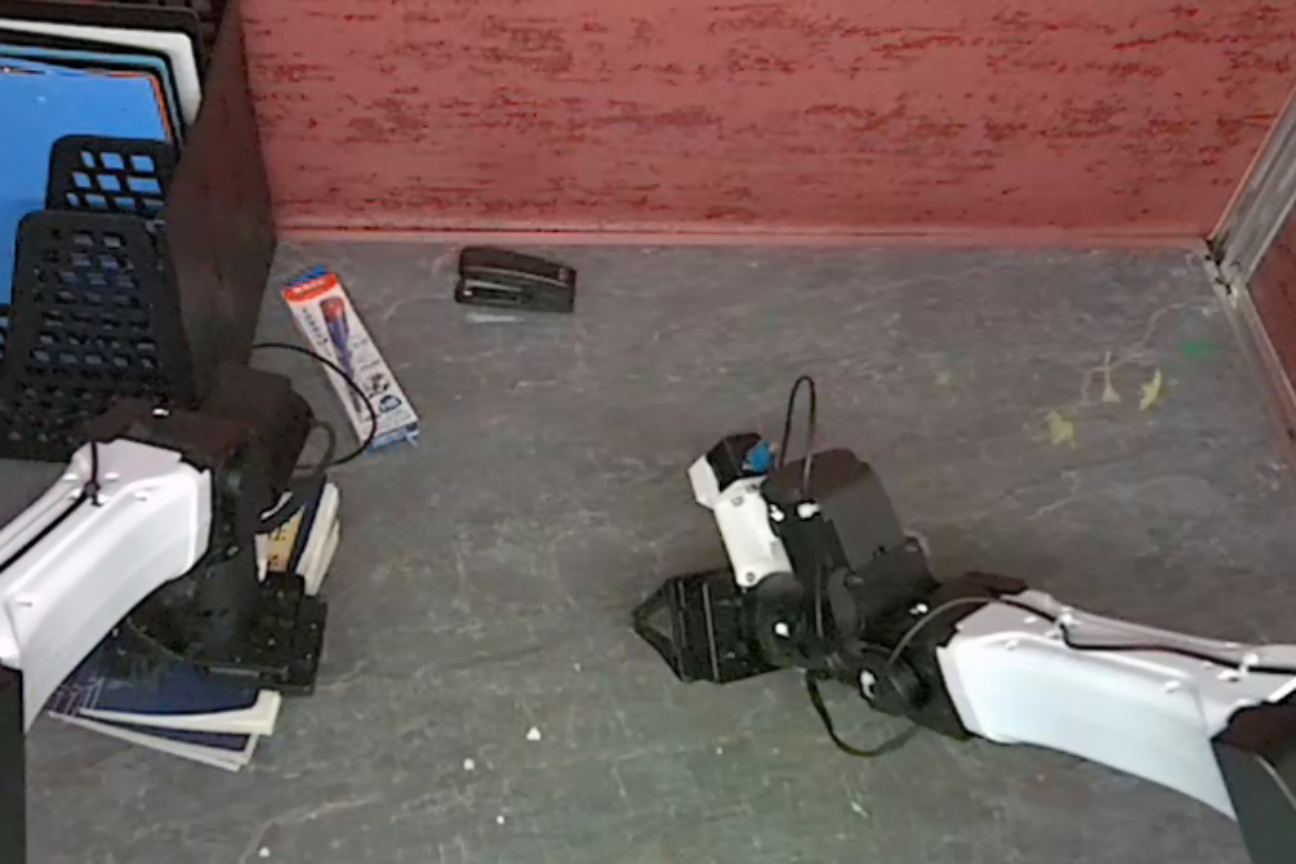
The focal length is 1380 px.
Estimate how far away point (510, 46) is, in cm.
110.0
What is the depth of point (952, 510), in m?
1.065
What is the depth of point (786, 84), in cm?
112.6
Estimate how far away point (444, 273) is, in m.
1.207
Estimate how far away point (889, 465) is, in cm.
109.1
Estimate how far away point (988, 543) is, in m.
1.044
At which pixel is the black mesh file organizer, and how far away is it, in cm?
(151, 261), 88.2 cm
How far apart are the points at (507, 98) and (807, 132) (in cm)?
25.7
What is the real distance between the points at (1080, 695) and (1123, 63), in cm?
69.9
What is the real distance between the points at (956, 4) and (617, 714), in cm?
60.0
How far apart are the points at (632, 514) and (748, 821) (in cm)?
24.7
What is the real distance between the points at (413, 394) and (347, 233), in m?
0.217
